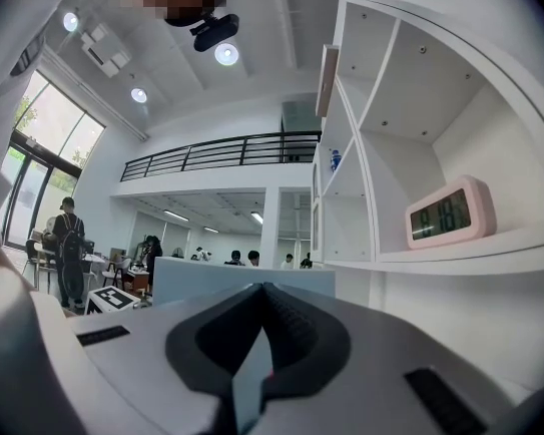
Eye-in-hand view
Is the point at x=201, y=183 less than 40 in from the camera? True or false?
False
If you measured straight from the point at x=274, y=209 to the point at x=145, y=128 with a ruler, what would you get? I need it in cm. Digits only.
544.9
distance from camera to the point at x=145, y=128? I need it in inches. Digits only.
147.1
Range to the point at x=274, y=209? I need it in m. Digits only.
2.255
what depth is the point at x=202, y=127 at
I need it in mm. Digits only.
3314
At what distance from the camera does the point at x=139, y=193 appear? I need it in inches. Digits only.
116.1
